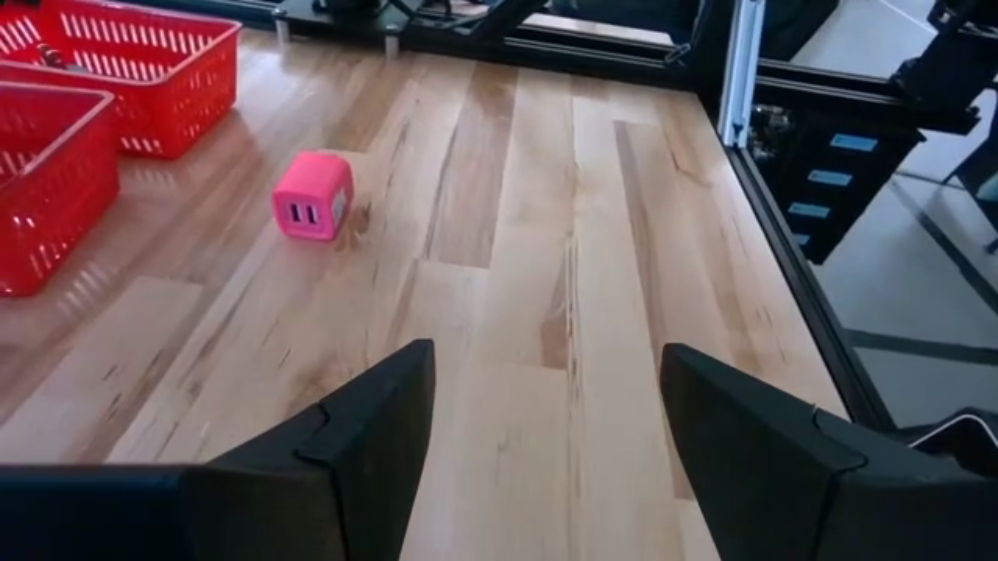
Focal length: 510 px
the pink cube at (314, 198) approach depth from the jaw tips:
6.8 in
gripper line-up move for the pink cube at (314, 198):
4.4 in left, 0.3 in up
